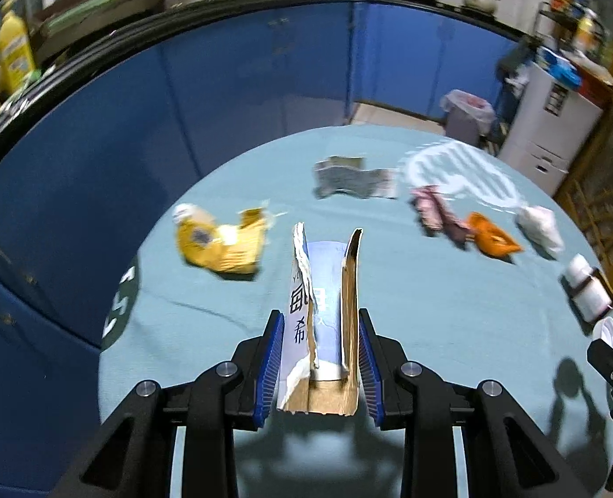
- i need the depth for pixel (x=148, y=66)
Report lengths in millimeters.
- Approx. 282 mm.
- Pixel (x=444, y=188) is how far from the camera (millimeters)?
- Approx. 258 mm.
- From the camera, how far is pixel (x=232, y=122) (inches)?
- Approx. 21.0 in.
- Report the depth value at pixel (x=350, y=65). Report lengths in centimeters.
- Approx. 112.4 cm.
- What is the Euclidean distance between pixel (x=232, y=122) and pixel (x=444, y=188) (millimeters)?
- Approx. 464 mm.
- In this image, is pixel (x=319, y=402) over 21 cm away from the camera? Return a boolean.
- False
